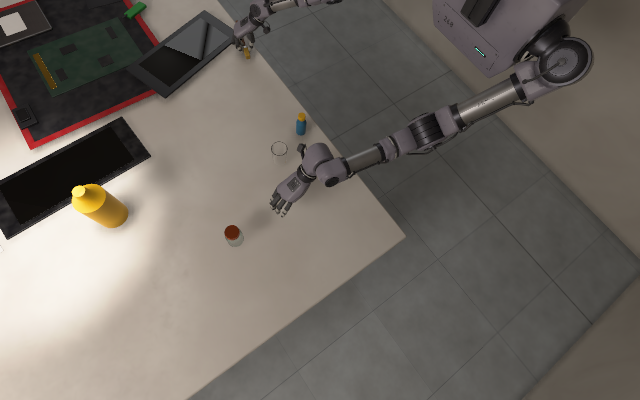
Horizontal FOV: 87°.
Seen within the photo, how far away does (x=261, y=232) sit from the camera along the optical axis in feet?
3.946

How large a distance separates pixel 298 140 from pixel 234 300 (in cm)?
64.6

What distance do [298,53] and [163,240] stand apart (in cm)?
182.9

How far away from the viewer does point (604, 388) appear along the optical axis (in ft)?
4.799

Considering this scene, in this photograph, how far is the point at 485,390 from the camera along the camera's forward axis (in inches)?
69.69

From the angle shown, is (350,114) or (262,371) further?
(350,114)

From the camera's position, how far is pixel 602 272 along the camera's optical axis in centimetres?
206.8

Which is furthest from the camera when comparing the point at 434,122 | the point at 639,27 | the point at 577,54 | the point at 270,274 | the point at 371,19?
the point at 371,19

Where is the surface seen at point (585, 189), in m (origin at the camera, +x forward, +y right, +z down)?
(2.175, 1.705, -0.067)

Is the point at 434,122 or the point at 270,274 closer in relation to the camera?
the point at 434,122

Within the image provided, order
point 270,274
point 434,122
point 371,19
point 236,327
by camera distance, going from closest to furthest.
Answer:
point 434,122 → point 236,327 → point 270,274 → point 371,19

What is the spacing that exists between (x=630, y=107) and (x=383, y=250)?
1603 mm

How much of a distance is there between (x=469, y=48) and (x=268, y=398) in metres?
1.711

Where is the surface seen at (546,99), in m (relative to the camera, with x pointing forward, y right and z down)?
(2.076, 1.388, -0.616)

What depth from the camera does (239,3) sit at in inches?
102.61

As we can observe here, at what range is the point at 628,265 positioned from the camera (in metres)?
2.100

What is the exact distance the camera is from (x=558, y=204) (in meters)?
2.213

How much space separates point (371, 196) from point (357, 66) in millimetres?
1536

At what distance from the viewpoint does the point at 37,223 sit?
114.5 cm

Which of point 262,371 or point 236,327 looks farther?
point 262,371

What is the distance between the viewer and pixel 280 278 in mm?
1151

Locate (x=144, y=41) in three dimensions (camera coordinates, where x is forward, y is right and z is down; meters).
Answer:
(1.452, -0.752, -0.680)

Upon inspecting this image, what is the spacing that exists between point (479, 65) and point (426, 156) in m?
1.370
